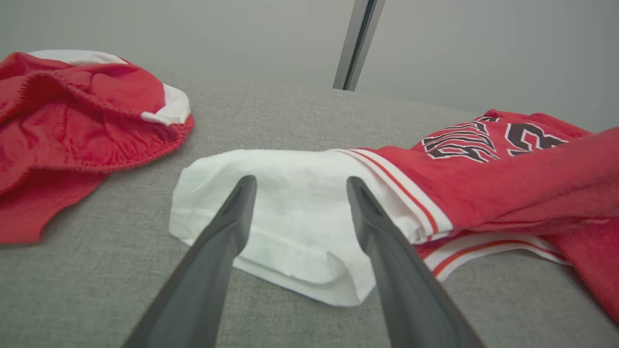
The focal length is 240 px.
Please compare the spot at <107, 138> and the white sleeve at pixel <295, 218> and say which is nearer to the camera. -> It's the white sleeve at pixel <295, 218>.
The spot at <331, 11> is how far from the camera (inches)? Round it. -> Around 21 inches.
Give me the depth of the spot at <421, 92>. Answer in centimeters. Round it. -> Close to 67 centimeters.
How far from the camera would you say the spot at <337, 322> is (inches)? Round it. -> 5 inches, roughly.
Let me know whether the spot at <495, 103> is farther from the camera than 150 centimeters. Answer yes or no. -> No.
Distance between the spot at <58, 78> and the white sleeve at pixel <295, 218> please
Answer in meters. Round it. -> Just about 0.18 meters.
